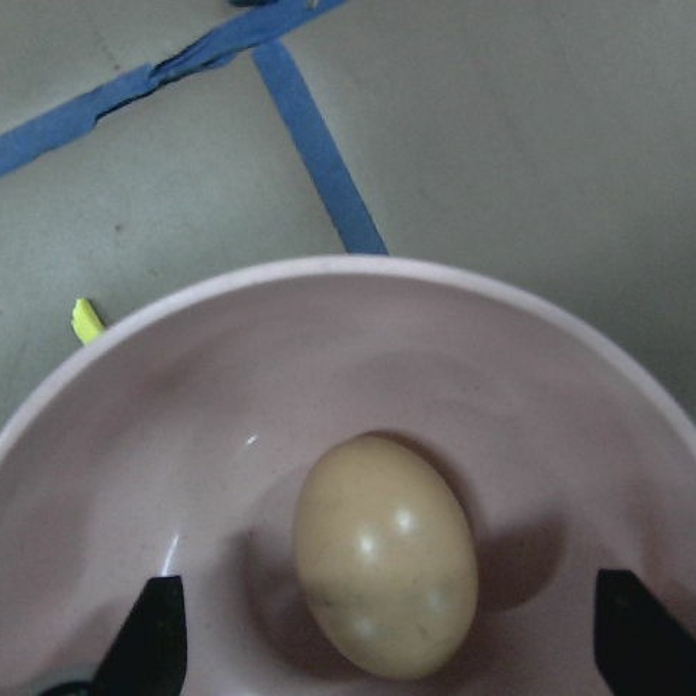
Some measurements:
Is the gripper lined up with the small yellow scrap to within 4cm? Yes or no? -> no
Report the tan egg's offset above or below the gripper's aim line in the gripper's frame. Roughly is fine. -> 1cm up
fingers to the pink bowl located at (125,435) how far
Roughly is fine. -> 7cm
The small yellow scrap: how far in front of the fingers, along the direction the hand points? Roughly is fine. -> 3cm
